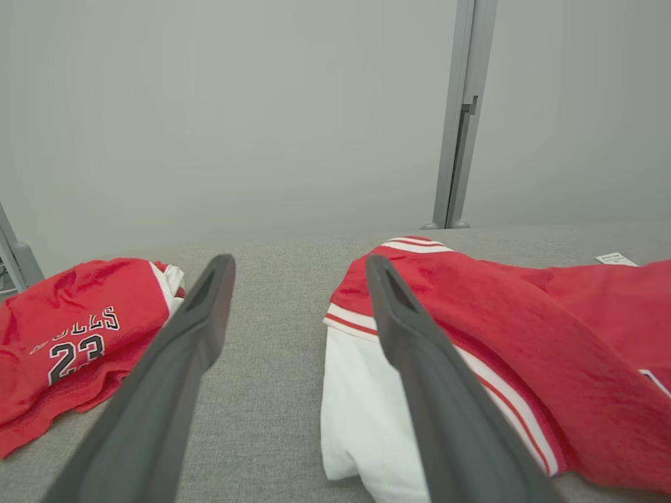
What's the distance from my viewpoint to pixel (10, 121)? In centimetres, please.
Around 60.9 centimetres.

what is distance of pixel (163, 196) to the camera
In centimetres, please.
I'd say 70.8 centimetres.

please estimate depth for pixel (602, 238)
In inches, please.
I'd say 16.9 inches.

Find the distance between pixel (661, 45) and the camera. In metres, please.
That's 0.621 metres.

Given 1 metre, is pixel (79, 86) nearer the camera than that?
yes

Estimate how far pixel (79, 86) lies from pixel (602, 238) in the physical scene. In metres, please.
About 0.876 metres.

